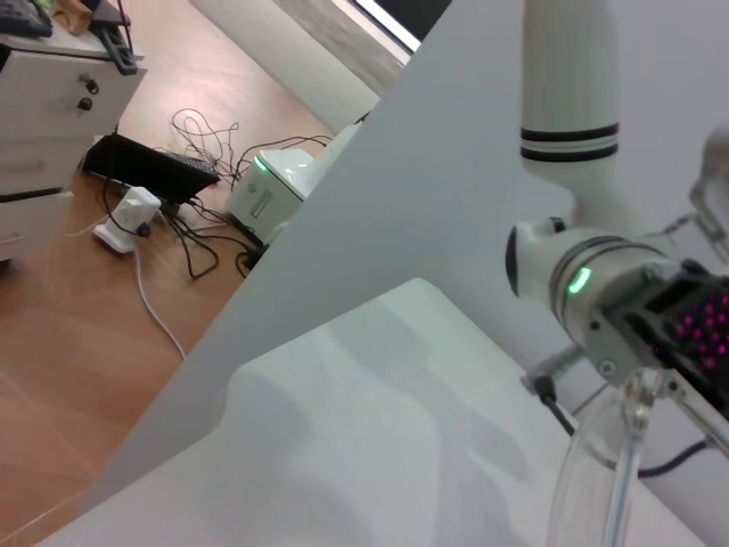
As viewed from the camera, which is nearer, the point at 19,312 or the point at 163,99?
the point at 19,312

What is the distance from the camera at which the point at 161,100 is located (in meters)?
2.662

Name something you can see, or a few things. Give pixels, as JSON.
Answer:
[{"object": "clear lens", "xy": [587, 484]}]

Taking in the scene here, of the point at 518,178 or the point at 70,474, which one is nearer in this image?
the point at 518,178

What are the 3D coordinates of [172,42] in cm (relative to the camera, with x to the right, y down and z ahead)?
(-90.9, -106.6, 316.9)

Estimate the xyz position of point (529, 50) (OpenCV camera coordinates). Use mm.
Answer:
(98, -142, 435)

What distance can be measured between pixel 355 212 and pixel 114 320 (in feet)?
3.304

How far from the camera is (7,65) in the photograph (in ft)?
3.445

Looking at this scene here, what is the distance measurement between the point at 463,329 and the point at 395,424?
0.827 feet

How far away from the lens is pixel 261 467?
371mm

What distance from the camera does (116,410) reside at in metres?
1.431

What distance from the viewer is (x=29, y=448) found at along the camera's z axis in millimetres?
1241

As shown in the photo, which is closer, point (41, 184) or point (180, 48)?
point (41, 184)

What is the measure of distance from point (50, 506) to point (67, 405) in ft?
0.766

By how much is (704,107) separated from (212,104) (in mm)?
2570

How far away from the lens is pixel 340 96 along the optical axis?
4045 mm

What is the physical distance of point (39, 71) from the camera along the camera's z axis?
1.118 metres

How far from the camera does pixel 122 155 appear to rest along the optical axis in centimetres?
195.3
